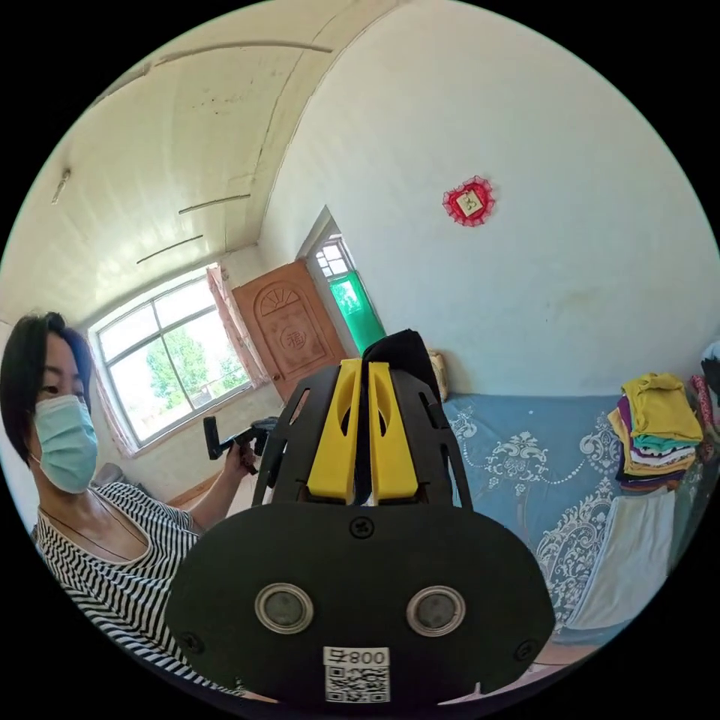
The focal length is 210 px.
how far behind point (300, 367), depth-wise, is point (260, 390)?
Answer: 0.62 m
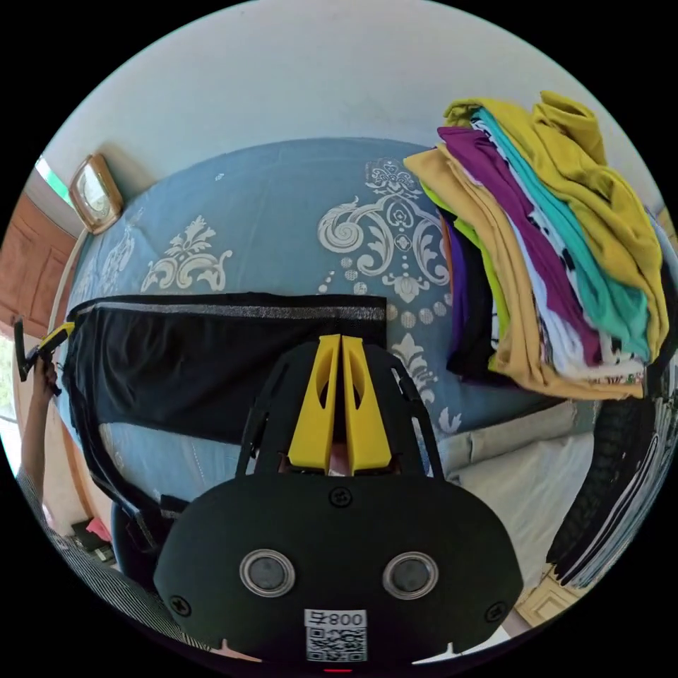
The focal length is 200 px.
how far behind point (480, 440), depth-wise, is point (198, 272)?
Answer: 0.10 m
